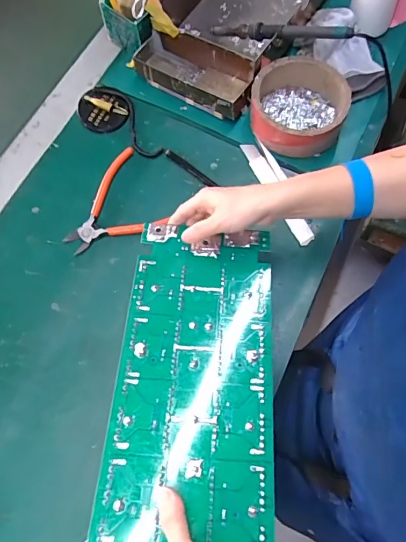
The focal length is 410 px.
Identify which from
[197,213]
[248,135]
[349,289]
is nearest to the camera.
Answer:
[197,213]

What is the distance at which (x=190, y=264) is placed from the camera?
0.435 metres

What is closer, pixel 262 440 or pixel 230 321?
pixel 262 440

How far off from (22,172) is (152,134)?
0.570ft

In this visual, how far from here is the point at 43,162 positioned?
0.546 metres

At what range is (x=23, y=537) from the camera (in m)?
0.419

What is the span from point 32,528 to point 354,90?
24.71 inches

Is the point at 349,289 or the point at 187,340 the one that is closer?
the point at 187,340

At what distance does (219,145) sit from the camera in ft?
1.775

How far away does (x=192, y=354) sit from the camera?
391 mm

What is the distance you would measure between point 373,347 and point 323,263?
220mm

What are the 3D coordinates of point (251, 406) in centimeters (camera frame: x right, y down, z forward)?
(4.3, 11.9, 37.1)

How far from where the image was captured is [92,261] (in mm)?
503

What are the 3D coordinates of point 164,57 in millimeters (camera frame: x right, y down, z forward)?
(-55, -303, 568)

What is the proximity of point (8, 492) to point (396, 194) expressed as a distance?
1.557 ft

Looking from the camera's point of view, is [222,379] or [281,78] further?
[281,78]

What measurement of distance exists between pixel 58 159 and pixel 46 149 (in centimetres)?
2.0

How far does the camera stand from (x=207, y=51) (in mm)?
523

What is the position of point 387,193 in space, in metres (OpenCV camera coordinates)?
(0.179, -0.075, 0.385)

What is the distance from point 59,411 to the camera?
1.497ft

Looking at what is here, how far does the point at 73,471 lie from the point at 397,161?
1.437ft

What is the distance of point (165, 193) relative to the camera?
522 mm

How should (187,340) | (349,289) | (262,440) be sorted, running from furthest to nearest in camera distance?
(349,289) > (187,340) > (262,440)
